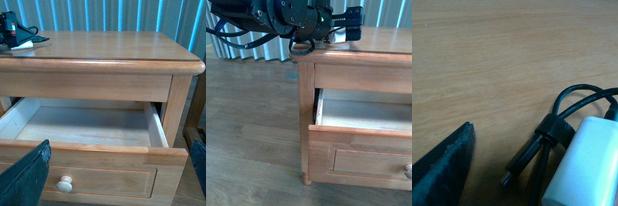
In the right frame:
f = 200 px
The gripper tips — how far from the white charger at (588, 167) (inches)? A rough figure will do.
Distance from the claw tips to the white charger at (588, 167) is estimated at 1 inch.
